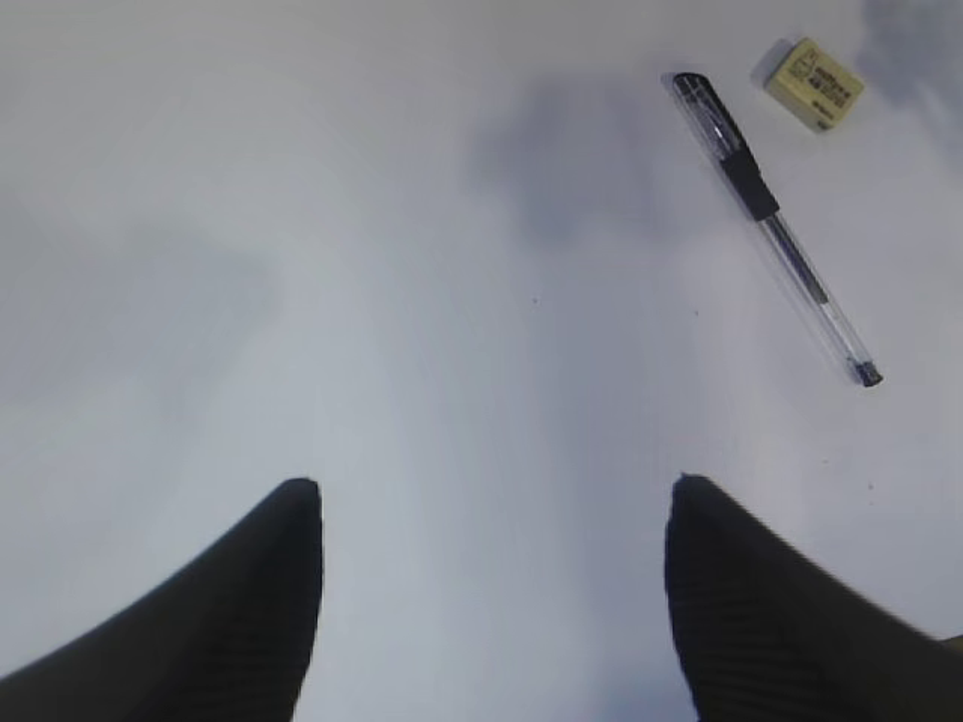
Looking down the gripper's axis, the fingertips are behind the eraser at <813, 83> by 8.5 inches.
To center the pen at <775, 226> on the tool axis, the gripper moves 4.7 inches to the right and 0.2 inches up.
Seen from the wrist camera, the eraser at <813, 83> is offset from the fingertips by 5.1 inches to the right.
